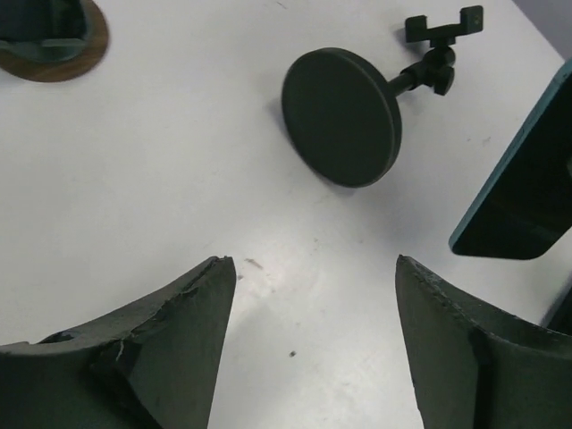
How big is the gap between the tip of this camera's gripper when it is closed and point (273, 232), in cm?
18.3

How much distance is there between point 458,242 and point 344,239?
11.2 centimetres

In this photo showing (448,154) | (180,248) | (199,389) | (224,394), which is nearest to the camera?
(199,389)

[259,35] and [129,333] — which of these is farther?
[259,35]

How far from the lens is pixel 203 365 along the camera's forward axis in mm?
119

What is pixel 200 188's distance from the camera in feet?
1.073

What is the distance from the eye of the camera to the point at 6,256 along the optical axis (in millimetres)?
283

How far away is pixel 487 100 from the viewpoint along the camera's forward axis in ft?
1.411

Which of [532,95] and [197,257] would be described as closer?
[197,257]

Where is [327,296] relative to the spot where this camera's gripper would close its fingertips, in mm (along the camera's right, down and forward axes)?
(25, 49, 177)

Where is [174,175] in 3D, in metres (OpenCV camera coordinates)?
(-0.090, -0.032, 0.325)

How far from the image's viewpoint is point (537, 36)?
18.95 inches

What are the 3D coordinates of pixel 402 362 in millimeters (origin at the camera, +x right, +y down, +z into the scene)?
(100, 127, 325)

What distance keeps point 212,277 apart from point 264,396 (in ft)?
0.668

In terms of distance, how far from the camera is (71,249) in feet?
0.962

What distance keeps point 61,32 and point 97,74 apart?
0.056 m

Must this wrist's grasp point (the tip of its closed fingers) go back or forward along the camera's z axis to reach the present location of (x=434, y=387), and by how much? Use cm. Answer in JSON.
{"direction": "back", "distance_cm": 4.7}

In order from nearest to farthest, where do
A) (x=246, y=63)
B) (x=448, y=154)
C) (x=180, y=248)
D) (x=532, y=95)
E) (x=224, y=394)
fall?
(x=224, y=394) → (x=180, y=248) → (x=246, y=63) → (x=448, y=154) → (x=532, y=95)

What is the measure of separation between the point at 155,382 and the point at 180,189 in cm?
25.0

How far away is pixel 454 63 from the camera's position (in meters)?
0.399

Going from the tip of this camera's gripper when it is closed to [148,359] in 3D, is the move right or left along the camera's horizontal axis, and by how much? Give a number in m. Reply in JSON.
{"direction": "left", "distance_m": 0.039}

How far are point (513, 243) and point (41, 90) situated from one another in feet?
1.216

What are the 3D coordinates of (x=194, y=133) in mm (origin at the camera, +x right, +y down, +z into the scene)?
(-77, -69, 338)

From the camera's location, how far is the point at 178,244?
311 millimetres

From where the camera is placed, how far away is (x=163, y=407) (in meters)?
0.090

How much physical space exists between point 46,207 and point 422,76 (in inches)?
13.47

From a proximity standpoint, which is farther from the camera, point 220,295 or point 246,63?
point 246,63
